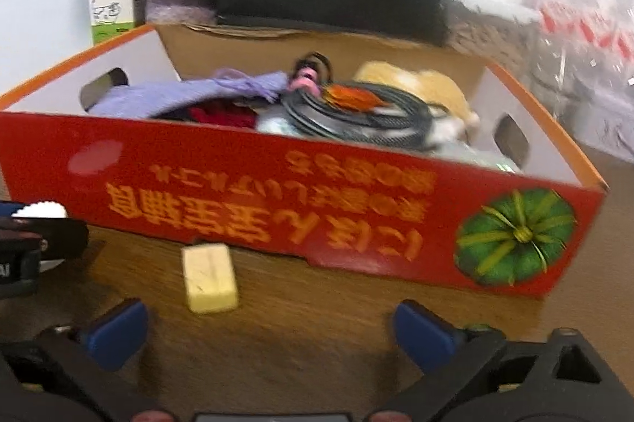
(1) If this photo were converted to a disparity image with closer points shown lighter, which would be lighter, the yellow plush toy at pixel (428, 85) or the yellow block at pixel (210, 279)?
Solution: the yellow block
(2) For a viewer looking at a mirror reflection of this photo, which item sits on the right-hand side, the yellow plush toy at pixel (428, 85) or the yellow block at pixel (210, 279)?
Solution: the yellow block
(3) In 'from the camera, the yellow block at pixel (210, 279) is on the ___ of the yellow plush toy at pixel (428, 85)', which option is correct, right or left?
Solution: left
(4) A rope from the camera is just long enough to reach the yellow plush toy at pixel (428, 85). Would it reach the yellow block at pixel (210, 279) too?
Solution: yes
